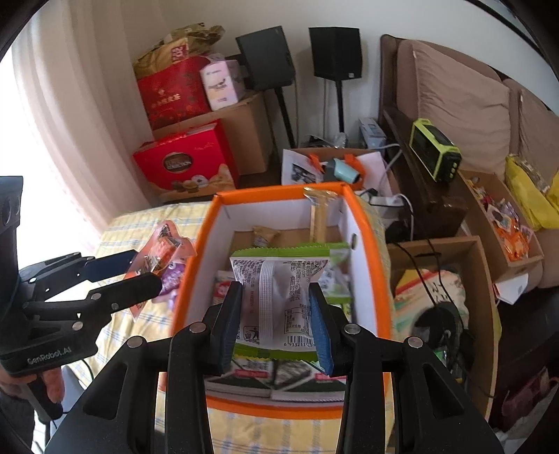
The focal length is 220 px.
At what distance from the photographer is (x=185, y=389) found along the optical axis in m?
0.045

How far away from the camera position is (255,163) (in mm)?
719

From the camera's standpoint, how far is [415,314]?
0.336m

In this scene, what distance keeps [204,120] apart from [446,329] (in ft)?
2.711

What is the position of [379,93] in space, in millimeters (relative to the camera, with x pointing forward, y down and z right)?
(748, -632, 482)

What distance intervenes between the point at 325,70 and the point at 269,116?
327 millimetres

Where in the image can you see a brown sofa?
[461, 105]

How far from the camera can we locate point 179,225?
371 mm

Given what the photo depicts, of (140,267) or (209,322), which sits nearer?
(209,322)

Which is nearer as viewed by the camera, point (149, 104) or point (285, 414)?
point (285, 414)

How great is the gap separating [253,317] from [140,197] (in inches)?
25.44

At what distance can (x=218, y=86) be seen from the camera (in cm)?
54.7

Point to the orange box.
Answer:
(196, 251)

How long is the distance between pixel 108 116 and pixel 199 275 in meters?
0.584

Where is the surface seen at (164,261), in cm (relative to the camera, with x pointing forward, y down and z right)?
(14.2, 2.2, -8.0)

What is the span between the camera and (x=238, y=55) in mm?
670

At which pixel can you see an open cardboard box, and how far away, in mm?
(454, 279), 321 mm

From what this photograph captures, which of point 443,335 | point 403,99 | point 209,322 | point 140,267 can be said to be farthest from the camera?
point 403,99

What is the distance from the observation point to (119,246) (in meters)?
0.375

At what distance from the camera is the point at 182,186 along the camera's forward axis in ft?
2.257
